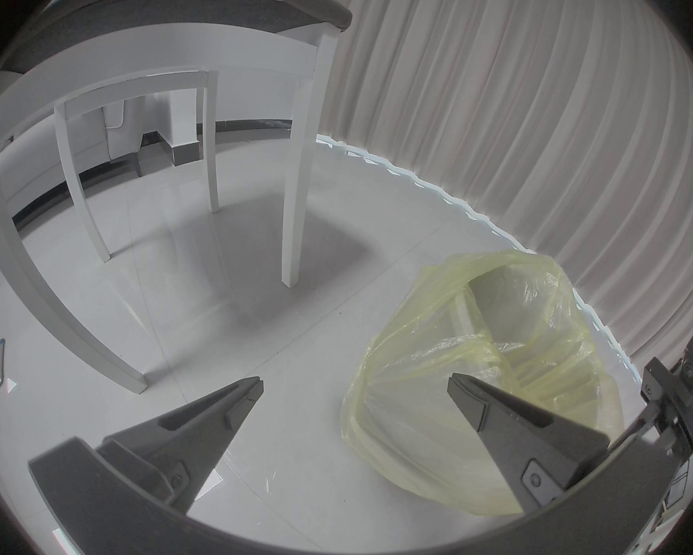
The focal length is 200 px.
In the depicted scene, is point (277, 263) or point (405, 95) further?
point (405, 95)

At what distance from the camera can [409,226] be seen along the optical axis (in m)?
0.749

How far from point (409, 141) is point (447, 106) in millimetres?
347

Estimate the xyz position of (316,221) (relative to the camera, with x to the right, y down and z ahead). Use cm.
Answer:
(-9.2, -17.4, 61.8)

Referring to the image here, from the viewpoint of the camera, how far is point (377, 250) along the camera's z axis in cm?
58.6

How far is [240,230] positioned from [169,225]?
8.85 inches

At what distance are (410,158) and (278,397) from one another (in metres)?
1.514

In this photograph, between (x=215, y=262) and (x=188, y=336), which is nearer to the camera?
(x=188, y=336)

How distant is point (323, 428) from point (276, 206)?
0.618m

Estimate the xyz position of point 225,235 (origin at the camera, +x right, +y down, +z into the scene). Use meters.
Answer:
(-0.316, -0.110, 0.481)

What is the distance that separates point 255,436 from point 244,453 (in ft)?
0.094

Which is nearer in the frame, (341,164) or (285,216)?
(285,216)

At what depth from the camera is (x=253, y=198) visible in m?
0.638

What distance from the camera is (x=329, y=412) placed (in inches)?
10.67

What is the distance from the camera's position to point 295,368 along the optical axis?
30.7cm

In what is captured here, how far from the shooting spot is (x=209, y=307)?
338mm

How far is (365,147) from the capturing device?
4.699 ft

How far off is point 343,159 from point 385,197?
0.586m

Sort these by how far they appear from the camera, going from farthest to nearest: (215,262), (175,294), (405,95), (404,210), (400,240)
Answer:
(405,95), (404,210), (400,240), (215,262), (175,294)

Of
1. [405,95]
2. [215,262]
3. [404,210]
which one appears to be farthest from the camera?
[405,95]

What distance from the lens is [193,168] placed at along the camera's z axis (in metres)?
0.725

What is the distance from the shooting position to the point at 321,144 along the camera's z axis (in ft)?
4.782

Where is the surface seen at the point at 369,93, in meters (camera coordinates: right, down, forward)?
(0.159, -1.341, 1.167)
